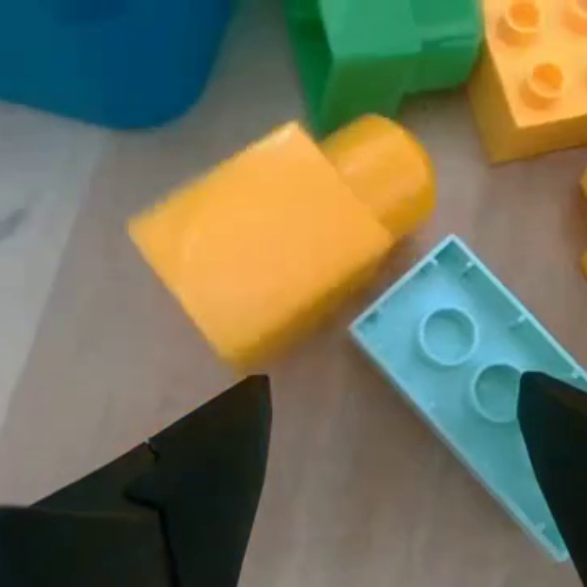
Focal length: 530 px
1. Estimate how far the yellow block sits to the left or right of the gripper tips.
Left by 22 mm.
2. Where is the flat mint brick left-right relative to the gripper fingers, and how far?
Right by 17 mm.
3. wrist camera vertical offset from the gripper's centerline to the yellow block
Up by 32 mm.
